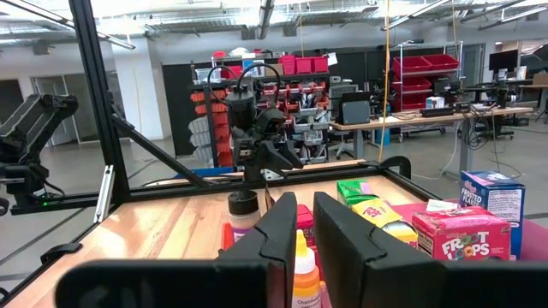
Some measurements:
Operator: Compare the depth of pixel (420, 30) and pixel (131, 224); which is closer to the camera?
1) pixel (131, 224)
2) pixel (420, 30)
Robot: 1)
Operator: Of pixel (437, 26) and pixel (259, 155), is the latter farther from the camera?
1) Yes
2) No
Robot: 2)
Operator: Which of these two is further from the camera: pixel (8, 248), pixel (216, 227)?
1) pixel (8, 248)
2) pixel (216, 227)
Robot: 1)
Operator: If I'm looking through this camera, how far away is pixel (244, 17)?
1) 4.2 ft
2) 15.0 ft
3) 8.0 ft
Robot: 2)
